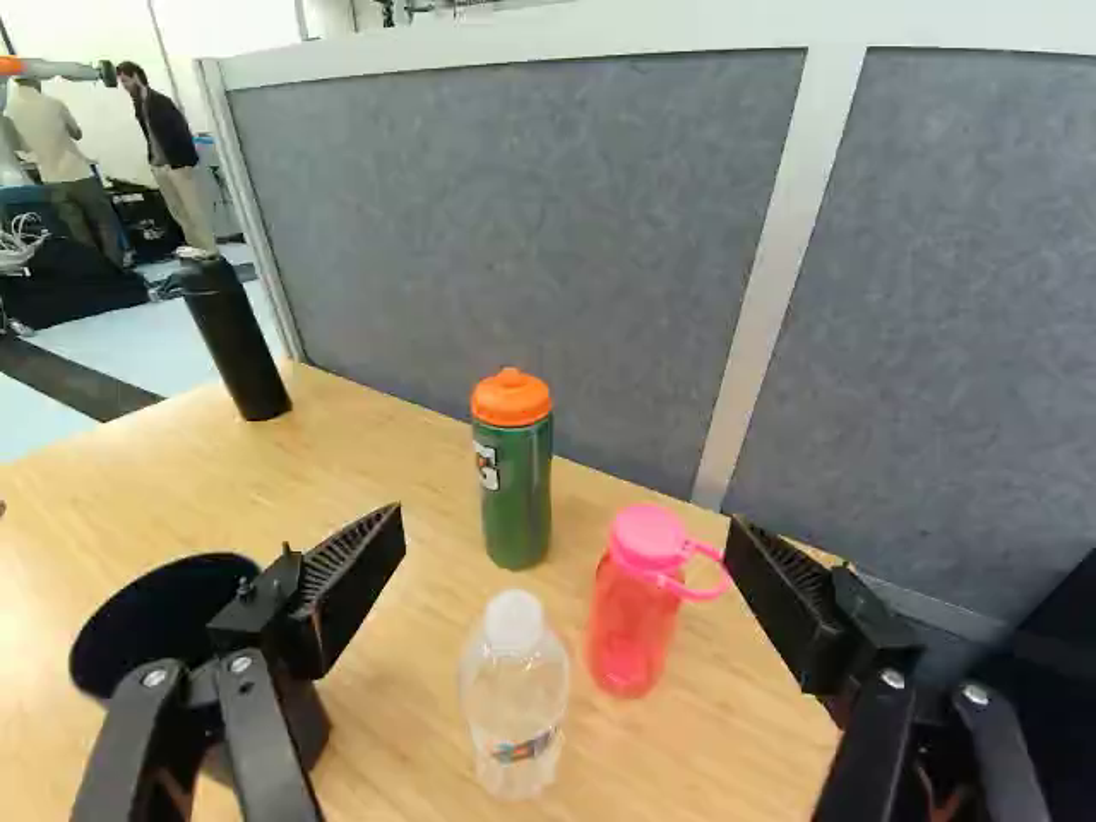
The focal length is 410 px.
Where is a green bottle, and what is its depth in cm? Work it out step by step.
Location: (516, 490)
Endpoints: (476, 468), (550, 468)
Size in the image = 550 - 476 = 74 px
Real size ≈ 6.7 cm
Distance = focal length × real size / size in the image = 410 × 6.7 / 74 = 37.1 cm
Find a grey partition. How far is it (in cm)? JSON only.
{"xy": [516, 225], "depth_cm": 50.5}
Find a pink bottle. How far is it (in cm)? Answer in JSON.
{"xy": [632, 622], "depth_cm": 29.1}
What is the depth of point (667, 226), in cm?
42.6
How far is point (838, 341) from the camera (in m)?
0.403
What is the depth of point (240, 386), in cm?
63.2
